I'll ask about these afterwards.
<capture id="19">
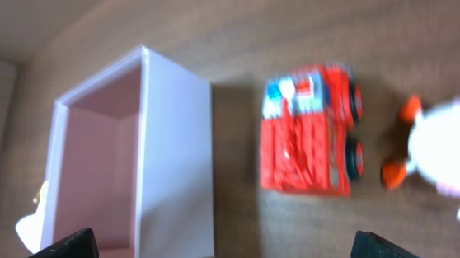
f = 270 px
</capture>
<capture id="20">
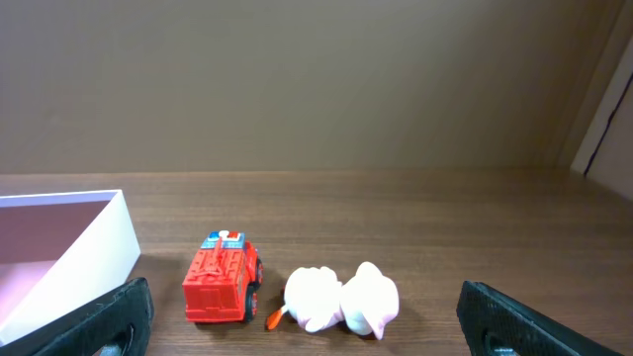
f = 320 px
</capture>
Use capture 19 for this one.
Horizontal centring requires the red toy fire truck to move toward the left.
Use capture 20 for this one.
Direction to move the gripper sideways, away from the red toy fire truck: right.
